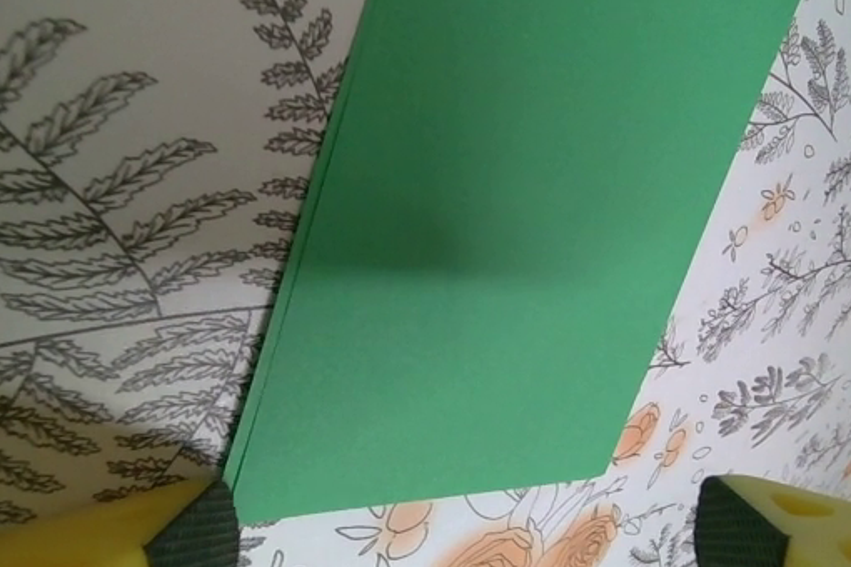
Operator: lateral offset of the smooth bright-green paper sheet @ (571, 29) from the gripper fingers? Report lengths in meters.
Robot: Right 0.017 m.
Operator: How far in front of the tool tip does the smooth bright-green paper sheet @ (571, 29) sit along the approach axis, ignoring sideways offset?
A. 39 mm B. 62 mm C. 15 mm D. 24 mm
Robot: A
